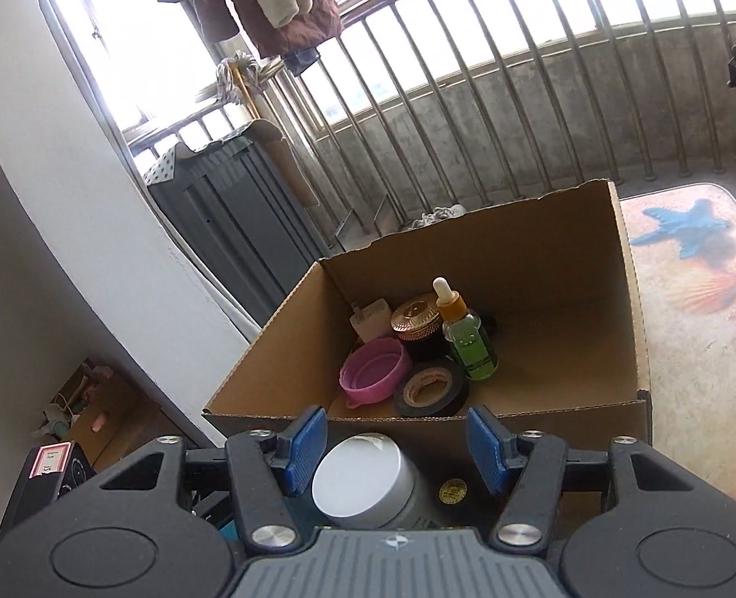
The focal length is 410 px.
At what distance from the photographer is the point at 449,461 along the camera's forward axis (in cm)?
20.2

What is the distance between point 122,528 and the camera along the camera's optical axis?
51 millimetres

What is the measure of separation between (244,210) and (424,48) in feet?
3.40

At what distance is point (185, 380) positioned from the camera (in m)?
0.99

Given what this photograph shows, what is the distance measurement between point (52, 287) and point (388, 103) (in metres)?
1.53

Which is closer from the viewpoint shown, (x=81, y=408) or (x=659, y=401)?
(x=659, y=401)

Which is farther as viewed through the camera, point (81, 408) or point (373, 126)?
point (373, 126)

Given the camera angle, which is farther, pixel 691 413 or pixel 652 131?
pixel 652 131

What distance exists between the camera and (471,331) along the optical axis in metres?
0.33

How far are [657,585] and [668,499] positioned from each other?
0.072 feet

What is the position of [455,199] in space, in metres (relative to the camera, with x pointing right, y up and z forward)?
(0.408, 0.472, 1.927)

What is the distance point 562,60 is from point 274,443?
5.786 feet

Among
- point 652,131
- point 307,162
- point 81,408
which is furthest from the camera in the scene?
point 307,162

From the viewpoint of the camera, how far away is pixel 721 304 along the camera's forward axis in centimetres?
25.9

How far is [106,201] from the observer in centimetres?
85.8

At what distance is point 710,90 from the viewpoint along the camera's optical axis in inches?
42.45

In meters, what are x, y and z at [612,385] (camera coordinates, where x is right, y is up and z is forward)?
(0.178, -0.062, 0.265)

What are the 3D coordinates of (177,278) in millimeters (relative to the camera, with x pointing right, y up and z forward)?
(-492, 54, 1008)

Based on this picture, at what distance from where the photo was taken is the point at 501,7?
130.4 centimetres

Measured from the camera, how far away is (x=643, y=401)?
13.6cm

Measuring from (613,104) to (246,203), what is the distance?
4.733 feet

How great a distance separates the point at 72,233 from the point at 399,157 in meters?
1.48

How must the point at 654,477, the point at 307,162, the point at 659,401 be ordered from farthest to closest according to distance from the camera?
the point at 307,162, the point at 659,401, the point at 654,477
